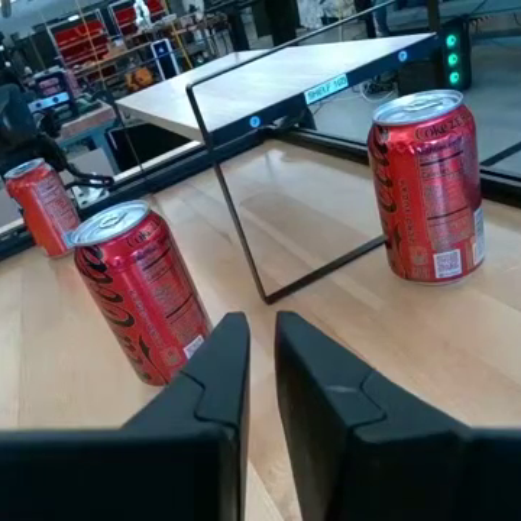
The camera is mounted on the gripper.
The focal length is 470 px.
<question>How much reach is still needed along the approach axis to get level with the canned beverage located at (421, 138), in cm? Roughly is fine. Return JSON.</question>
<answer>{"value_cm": 19}</answer>
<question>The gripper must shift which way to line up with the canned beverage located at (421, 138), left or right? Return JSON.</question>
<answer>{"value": "right"}</answer>
